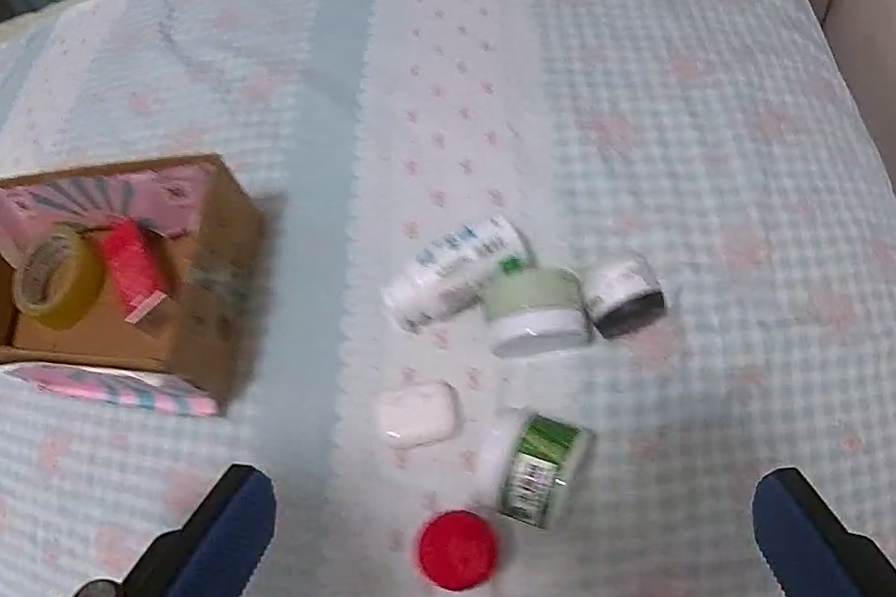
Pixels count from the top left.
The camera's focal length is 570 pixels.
Q1. Would a line sliding down from the top of the photo reach the yellow tape roll @ <60, 278> before the red cap @ <458, 550>?
A1. Yes.

Q2. If a tool sweeps the red cap @ <458, 550> rightward in the camera image, does the red cap @ <458, 550> get closer to the red packet @ <137, 262>?
A2. No.

Q3. If the robot grabbed the small black-and-white jar @ <627, 296> when it meant to grab the red packet @ <137, 262>, did it err to the left or right?
A3. Right.

Q4. Would shifting the yellow tape roll @ <60, 278> a little to the left in the picture bring it closer to the pale green jar @ <538, 304> there?
A4. No.

